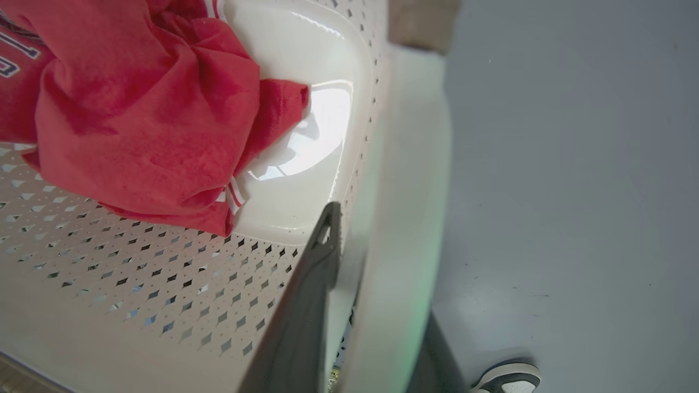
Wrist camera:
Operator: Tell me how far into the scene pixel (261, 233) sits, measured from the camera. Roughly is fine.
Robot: Approximately 26 cm.
